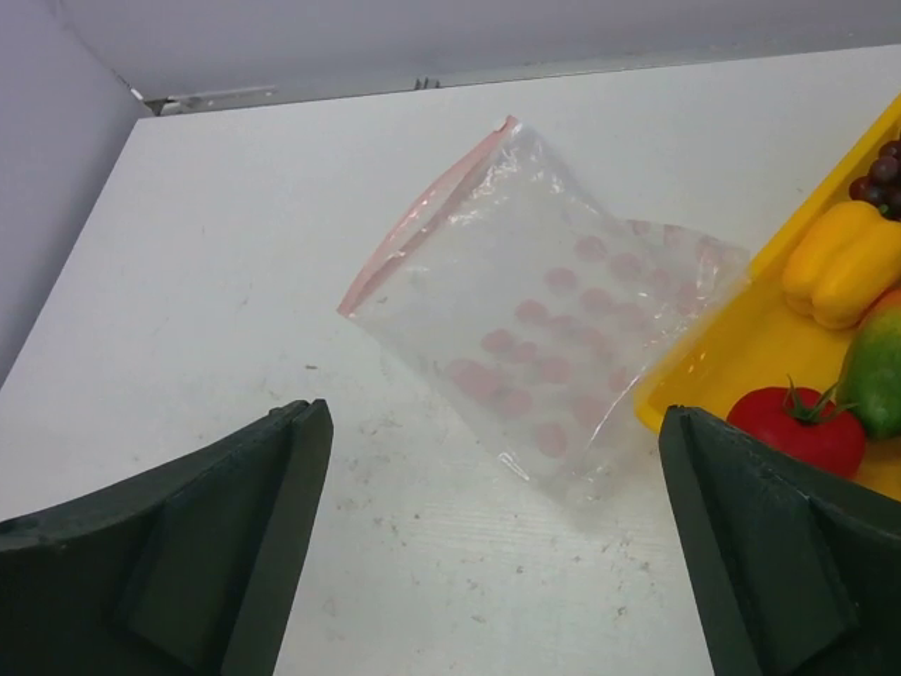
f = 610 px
### Is a right pan the correct fix for the green-orange fruit at x=897, y=358 being off-centre?
A: no B: yes
B

### Would the right arm have the shorter reach to the yellow tray at x=752, y=345, if arms stood at the photo's left and right edges?
A: yes B: no
A

### Measured horizontally, which side edge of the photo is a longer distance from the green-orange fruit at x=897, y=358: right or left?
A: right B: left
B

